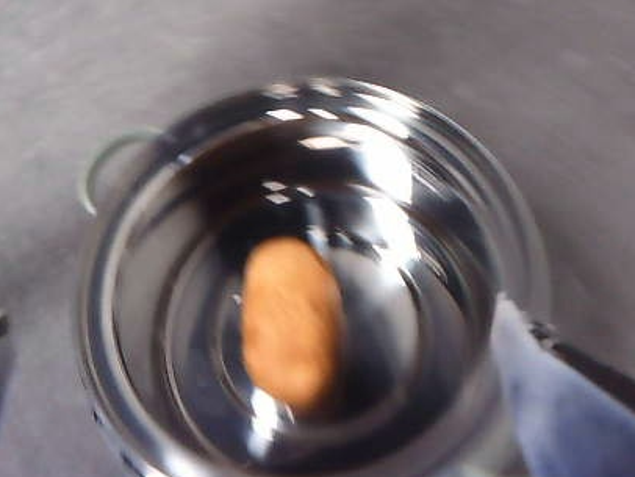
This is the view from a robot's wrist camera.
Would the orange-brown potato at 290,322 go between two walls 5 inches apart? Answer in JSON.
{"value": true}
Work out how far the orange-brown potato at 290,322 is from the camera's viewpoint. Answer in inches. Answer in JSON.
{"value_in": 14.8}
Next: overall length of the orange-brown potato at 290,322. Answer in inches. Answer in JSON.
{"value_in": 3.7}
